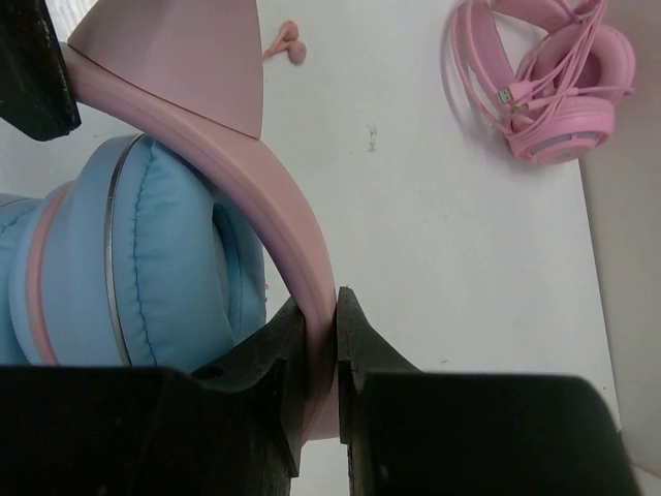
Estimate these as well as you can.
<question>The spot at <547, 278> or the spot at <491, 439>, which one's closer?</question>
<answer>The spot at <491, 439></answer>
<question>For this image, determine the depth of the spot at <593, 67>. In cm, please. A rough figure will do. Write numbers in words.</question>
<answer>Forty-three centimetres</answer>
<question>What's farther from the viewpoint: the spot at <464, 158> or the spot at <186, 274>?</question>
<answer>The spot at <464, 158></answer>
<question>Is the spot at <559, 58> more remote from the camera than the spot at <30, 104>? Write 1 for yes and 0 for no.</question>
<answer>1</answer>
<question>What's the distance between the spot at <547, 278> and the spot at <559, 58> (cm)? A rough figure will do. Write numbers in words.</question>
<answer>Twenty-seven centimetres</answer>
